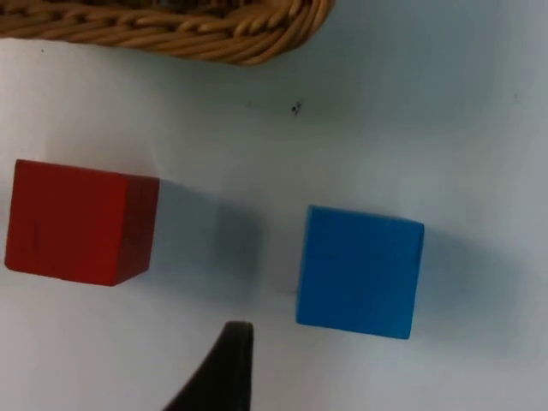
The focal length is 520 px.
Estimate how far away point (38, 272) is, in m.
0.230
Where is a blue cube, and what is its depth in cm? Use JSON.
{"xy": [360, 265], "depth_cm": 22.2}
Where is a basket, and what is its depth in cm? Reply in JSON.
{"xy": [236, 32], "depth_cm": 20.2}
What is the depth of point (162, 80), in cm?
27.4
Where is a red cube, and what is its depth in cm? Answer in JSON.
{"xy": [82, 222], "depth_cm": 22.7}
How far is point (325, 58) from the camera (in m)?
0.268
